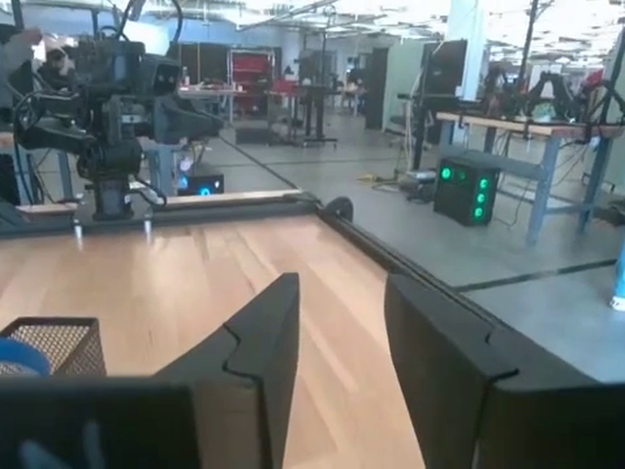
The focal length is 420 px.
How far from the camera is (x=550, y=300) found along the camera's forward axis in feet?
7.69

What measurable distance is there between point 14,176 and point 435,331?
2.17m

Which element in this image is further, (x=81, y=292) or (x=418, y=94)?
(x=418, y=94)

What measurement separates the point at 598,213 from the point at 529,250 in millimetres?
1239

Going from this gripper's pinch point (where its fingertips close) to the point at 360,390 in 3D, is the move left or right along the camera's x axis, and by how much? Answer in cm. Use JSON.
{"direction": "right", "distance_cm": 3.2}

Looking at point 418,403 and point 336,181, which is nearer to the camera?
point 418,403

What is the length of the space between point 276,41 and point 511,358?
16.250 ft

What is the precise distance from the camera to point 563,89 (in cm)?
303.2

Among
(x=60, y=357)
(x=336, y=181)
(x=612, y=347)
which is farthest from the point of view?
(x=336, y=181)

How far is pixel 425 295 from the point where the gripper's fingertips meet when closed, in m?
0.02

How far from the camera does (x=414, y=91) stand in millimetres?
4308

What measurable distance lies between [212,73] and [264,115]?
27.62 inches

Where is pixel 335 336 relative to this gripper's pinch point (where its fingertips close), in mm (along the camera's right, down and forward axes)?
(15, 88, 331)

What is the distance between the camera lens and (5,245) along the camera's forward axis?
0.64 metres

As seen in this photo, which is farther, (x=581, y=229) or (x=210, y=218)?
(x=581, y=229)

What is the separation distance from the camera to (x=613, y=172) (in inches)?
147.72

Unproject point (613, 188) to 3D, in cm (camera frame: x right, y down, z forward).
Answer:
(269.5, -41.4, 378.3)

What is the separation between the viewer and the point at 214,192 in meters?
2.79

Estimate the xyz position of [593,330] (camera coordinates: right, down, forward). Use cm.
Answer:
(137.2, 46.8, 206.9)

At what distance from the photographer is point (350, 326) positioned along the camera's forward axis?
1.512 ft

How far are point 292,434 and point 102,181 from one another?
21.53 inches

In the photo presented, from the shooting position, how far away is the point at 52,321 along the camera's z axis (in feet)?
0.89

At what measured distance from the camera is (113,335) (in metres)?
0.43

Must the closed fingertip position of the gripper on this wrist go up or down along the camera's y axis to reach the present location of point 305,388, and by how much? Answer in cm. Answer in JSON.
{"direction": "down", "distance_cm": 11.5}

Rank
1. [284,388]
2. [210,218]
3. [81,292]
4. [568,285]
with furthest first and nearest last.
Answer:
1. [568,285]
2. [210,218]
3. [81,292]
4. [284,388]

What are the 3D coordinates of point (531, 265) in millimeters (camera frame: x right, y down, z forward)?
(1433, 199, 2768)

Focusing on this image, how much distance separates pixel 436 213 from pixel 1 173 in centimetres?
314.3
